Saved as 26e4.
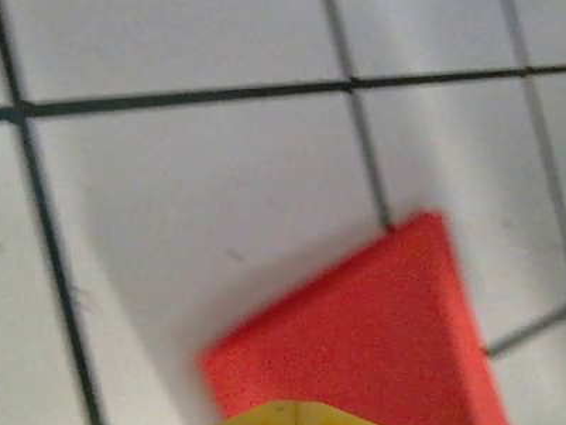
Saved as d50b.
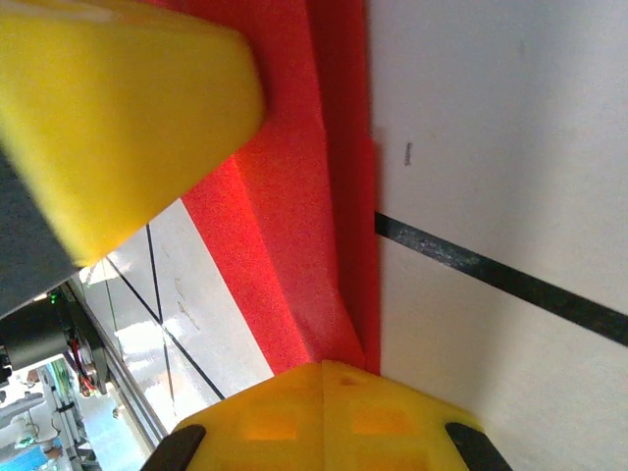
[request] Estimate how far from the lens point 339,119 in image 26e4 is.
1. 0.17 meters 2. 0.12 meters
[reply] 1
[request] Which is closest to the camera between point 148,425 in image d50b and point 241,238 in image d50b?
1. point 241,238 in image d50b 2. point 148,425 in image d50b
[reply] 1
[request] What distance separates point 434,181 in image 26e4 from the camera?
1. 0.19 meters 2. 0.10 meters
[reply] 1
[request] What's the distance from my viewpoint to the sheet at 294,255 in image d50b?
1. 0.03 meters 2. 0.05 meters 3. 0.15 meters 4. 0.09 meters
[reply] 4
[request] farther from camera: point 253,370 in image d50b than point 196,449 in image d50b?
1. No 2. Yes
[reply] 2
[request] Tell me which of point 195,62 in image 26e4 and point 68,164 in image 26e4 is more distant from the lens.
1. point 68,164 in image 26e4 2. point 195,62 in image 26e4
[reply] 2
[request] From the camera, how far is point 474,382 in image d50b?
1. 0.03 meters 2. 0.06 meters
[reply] 2
